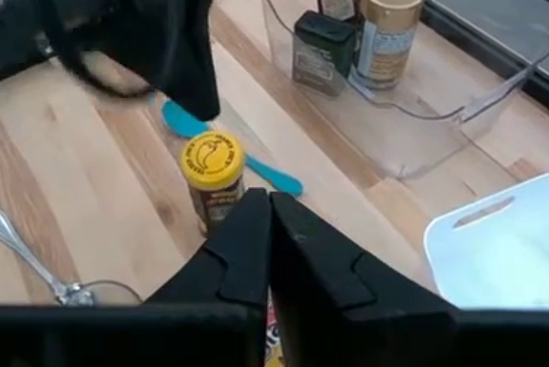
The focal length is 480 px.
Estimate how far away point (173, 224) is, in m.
0.452
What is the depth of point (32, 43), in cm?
18.4
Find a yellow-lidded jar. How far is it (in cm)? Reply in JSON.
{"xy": [213, 154], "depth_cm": 36.2}
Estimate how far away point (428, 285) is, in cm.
38.3
